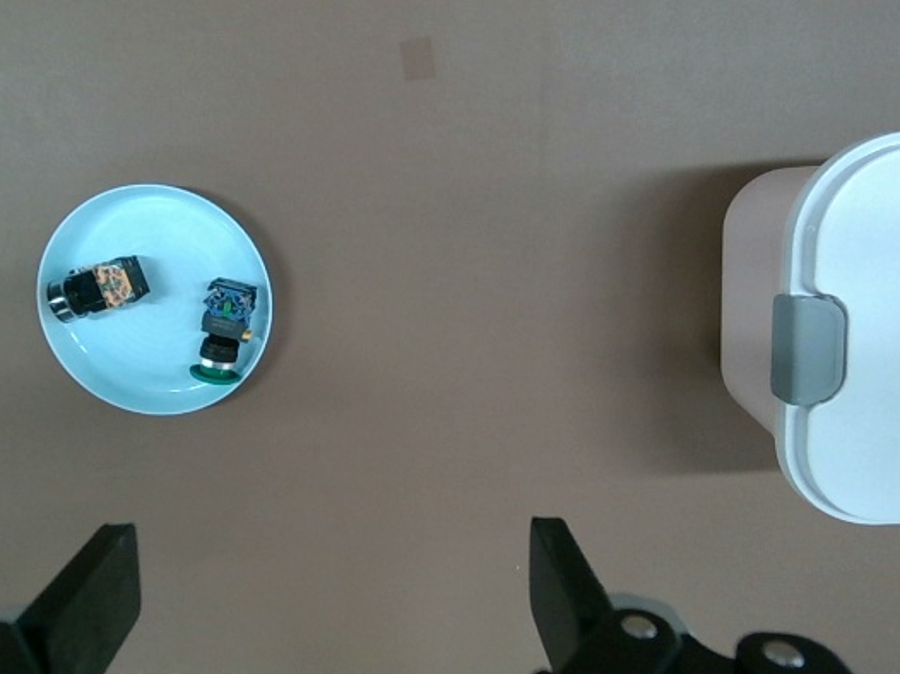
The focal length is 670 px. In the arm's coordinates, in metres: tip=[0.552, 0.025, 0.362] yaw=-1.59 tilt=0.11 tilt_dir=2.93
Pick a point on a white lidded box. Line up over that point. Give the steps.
White lidded box: at (852, 327)
Where the gripper would land: (376, 270)
Error right in the picture ≈ 0.275 m
Error up in the picture ≈ -0.011 m
Picture right, in the arm's axes = (cos(yaw), sin(yaw)) = (cos(-1.59), sin(-1.59)) = (-0.019, -1.000)
Picture up, in the arm's axes = (-sin(yaw), cos(yaw)) = (1.000, -0.019)
Move = error right · picture right + error up · picture up = 0.275 · (-0.019, -1.000) + (-0.011) · (1.000, -0.019) = (-0.016, -0.275) m
New position = tip + move = (0.552, 0.025) + (-0.016, -0.275) = (0.536, -0.250) m
Length of the move = √((-0.016)² + (-0.275)²) = 0.275 m
Lined up to begin with (within 0.02 m)? 0.275 ≥ 0.02, so no
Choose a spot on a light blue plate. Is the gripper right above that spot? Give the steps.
Light blue plate: at (151, 219)
Where the gripper would land: (376, 270)
Error right in the picture ≈ -0.176 m
Error up in the picture ≈ 0.044 m
Picture right, in the arm's axes = (cos(yaw), sin(yaw)) = (cos(-1.59), sin(-1.59)) = (-0.019, -1.000)
Picture up, in the arm's axes = (-sin(yaw), cos(yaw)) = (1.000, -0.019)
Move = error right · picture right + error up · picture up = -0.176 · (-0.019, -1.000) + 0.044 · (1.000, -0.019) = (0.047, 0.175) m
New position = tip + move = (0.552, 0.025) + (0.047, 0.175) = (0.599, 0.200) m
Length of the move = √(0.047² + 0.175²) = 0.181 m
Lined up (within 0.02 m)? 0.181 ≥ 0.02, so no
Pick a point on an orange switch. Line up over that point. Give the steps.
Orange switch: at (103, 288)
Where the gripper would land: (376, 270)
Error right in the picture ≈ -0.207 m
Error up in the picture ≈ -0.005 m
Picture right, in the arm's axes = (cos(yaw), sin(yaw)) = (cos(-1.59), sin(-1.59)) = (-0.019, -1.000)
Picture up, in the arm's axes = (-sin(yaw), cos(yaw)) = (1.000, -0.019)
Move = error right · picture right + error up · picture up = -0.207 · (-0.019, -1.000) + (-0.005) · (1.000, -0.019) = (-0.001, 0.207) m
New position = tip + move = (0.552, 0.025) + (-0.001, 0.207) = (0.551, 0.232) m
Length of the move = √((-0.001)² + 0.207²) = 0.207 m
Lined up to begin with (within 0.02 m)? 0.207 ≥ 0.02, so no
